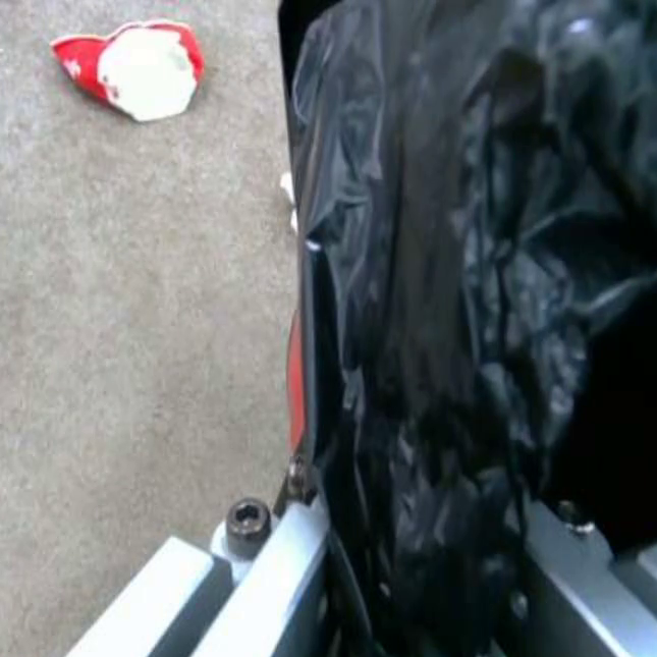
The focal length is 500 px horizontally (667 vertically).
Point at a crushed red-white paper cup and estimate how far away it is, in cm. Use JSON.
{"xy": [131, 71], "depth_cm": 55.2}
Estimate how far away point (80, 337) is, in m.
0.450
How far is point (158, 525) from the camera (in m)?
0.405
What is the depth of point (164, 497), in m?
0.415
